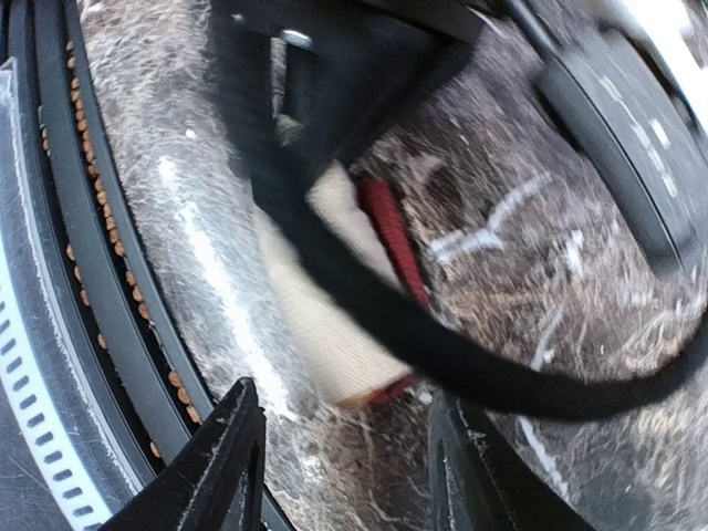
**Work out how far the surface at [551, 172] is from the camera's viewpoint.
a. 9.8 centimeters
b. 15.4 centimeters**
b.

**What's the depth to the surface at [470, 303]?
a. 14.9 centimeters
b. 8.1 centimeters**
a.

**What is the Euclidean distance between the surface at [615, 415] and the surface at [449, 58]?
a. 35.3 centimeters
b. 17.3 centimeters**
b.

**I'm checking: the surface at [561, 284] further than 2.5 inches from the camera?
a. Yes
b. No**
a.

